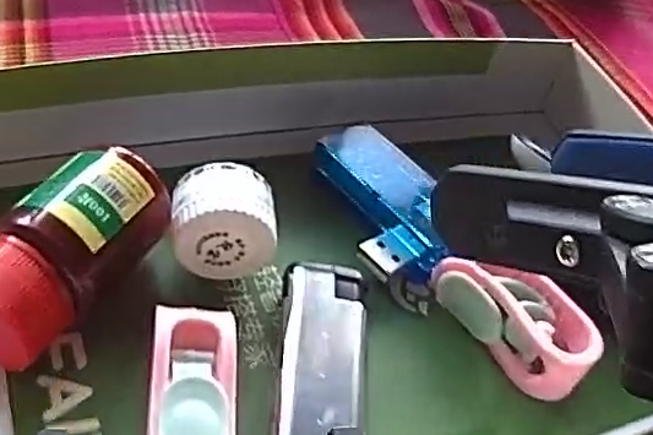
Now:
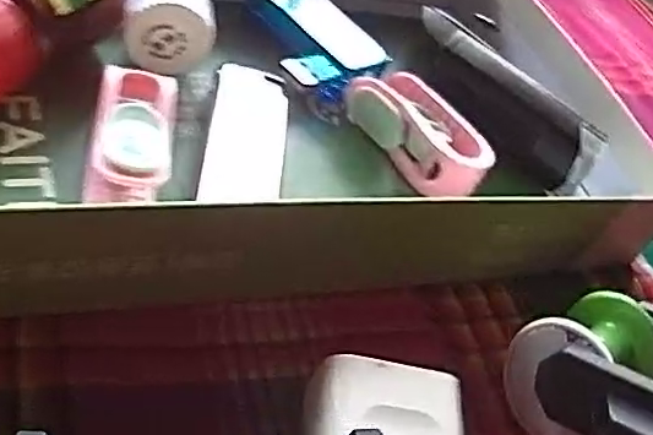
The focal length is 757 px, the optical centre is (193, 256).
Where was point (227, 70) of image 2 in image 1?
[296, 274]
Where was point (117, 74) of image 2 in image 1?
[167, 322]
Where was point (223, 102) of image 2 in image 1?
[294, 324]
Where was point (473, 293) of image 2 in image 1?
out of view
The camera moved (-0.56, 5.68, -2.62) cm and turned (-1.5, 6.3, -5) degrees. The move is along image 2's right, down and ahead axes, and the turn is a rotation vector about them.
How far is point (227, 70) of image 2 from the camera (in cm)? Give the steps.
Same point in image 1: (296, 274)
Lens distortion: small
With the camera's turn undone = (296, 274) rotated by (1.5, -6.3, 5) degrees = (211, 259)
Parallax in y = 259 - 70 = 189 px
Pixels from centre = 259 - 256 = 3 px
Depth = (focal length * move down - pixels from centre * move ahead) / parallax = (757 * 5.68 - 3 * (-2.62)) / 189 = (4299.76 - (-7.86)) / 189 = 4307.62 / 189 = 22.8 cm
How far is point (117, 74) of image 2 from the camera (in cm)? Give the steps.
Same point in image 1: (167, 322)
Lens distortion: small
With the camera's turn undone = (167, 322) rotated by (1.5, -6.3, 5) degrees = (78, 296)
Parallax in y = 296 - 74 = 222 px
Pixels from centre = 296 - 256 = 40 px
Depth = (focal length * move down - pixels from centre * move ahead) / parallax = (757 * 5.68 - 40 * (-2.62)) / 222 = (4299.76 - (-104.8)) / 222 = 4404.56 / 222 = 19.8 cm
